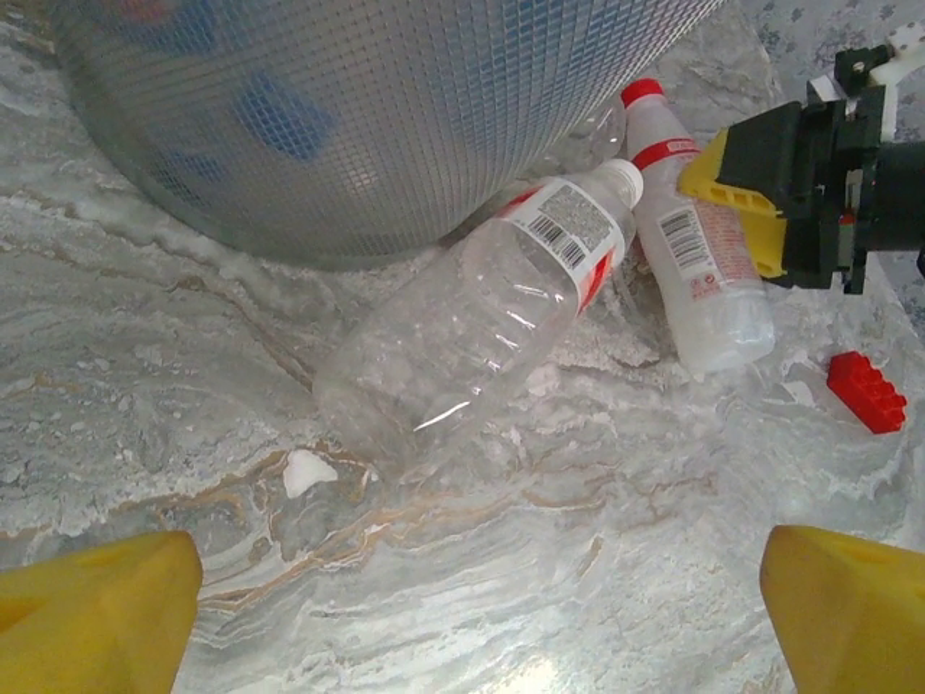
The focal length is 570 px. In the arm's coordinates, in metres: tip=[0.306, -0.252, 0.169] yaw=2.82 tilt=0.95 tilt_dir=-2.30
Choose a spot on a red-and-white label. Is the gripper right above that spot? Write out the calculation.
Red-and-white label: pixel (557, 213)
Going straight down, the gripper lands at: (285, 575)
Offset right in the picture ≈ 0.089 m
Offset up in the picture ≈ 0.155 m
Picture right, in the arm's axes = (cos(yaw), sin(yaw)) = (cos(2.82), sin(2.82)) = (-0.949, 0.316)
Picture up, in the arm's axes = (-sin(yaw), cos(yaw)) = (-0.316, -0.949)
Move = offset right * picture right + offset up * picture up = 0.089 * (-0.949, 0.316) + 0.155 * (-0.316, -0.949) = (-0.133, -0.119) m
Target = tip + move = (0.306, -0.252) + (-0.133, -0.119) = (0.173, -0.371) m
Distance to move = sqrt((-0.133)^2 + (-0.119)^2) = 0.178 m
Lined up (within 0.02 m)? 0.178 >= 0.02, so no
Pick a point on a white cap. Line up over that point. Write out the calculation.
White cap: pixel (622, 166)
Going straight down, the gripper lands at: (285, 575)
Offset right in the picture ≈ 0.152 m
Offset up in the picture ≈ 0.220 m
Picture right, in the arm's axes = (cos(yaw), sin(yaw)) = (cos(2.82), sin(2.82)) = (-0.949, 0.316)
Picture up, in the arm's axes = (-sin(yaw), cos(yaw)) = (-0.316, -0.949)
Move = offset right * picture right + offset up * picture up = 0.152 * (-0.949, 0.316) + 0.220 * (-0.316, -0.949) = (-0.214, -0.161) m
Target = tip + move = (0.306, -0.252) + (-0.214, -0.161) = (0.092, -0.413) m
Distance to move = sqrt((-0.214)^2 + (-0.161)^2) = 0.268 m
Lined up to begin with (within 0.02 m)? 0.268 >= 0.02, so no
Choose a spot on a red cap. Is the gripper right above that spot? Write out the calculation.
Red cap: pixel (646, 90)
Going straight down, the gripper lands at: (285, 575)
Offset right in the picture ≈ 0.202 m
Offset up in the picture ≈ 0.321 m
Picture right, in the arm's axes = (cos(yaw), sin(yaw)) = (cos(2.82), sin(2.82)) = (-0.949, 0.316)
Picture up, in the arm's axes = (-sin(yaw), cos(yaw)) = (-0.316, -0.949)
Move = offset right * picture right + offset up * picture up = 0.202 * (-0.949, 0.316) + 0.321 * (-0.316, -0.949) = (-0.293, -0.241) m
Target = tip + move = (0.306, -0.252) + (-0.293, -0.241) = (0.013, -0.493) m
Distance to move = sqrt((-0.293)^2 + (-0.241)^2) = 0.379 m
Lined up (within 0.02 m)? 0.379 >= 0.02, so no
